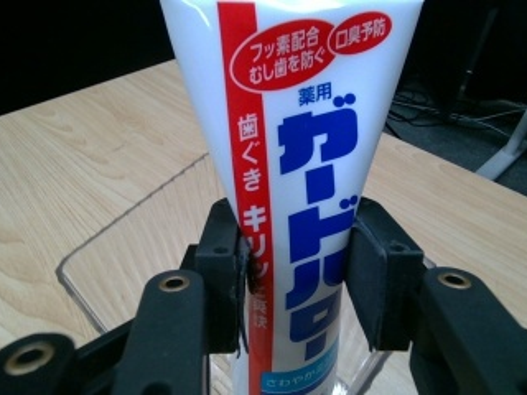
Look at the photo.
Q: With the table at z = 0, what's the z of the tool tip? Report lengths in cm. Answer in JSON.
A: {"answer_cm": 13.3}
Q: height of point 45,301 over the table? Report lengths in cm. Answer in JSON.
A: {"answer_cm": 0.0}
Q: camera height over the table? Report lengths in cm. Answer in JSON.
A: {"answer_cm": 21.5}
